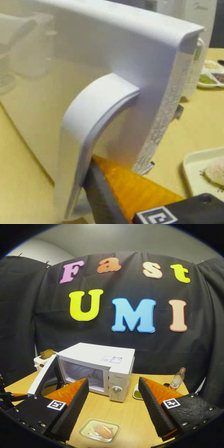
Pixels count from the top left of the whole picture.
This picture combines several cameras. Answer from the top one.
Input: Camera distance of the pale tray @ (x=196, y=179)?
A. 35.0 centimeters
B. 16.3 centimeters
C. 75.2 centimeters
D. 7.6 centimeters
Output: A.
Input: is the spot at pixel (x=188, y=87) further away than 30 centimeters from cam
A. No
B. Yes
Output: B.
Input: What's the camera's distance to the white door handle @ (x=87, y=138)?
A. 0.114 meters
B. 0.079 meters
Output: A.
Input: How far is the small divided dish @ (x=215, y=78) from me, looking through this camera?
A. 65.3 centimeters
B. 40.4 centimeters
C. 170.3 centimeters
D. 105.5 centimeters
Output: A.
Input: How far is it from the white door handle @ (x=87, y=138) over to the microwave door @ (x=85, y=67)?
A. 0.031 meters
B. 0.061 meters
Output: B.
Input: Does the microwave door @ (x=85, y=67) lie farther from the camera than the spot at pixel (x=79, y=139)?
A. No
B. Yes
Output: B.
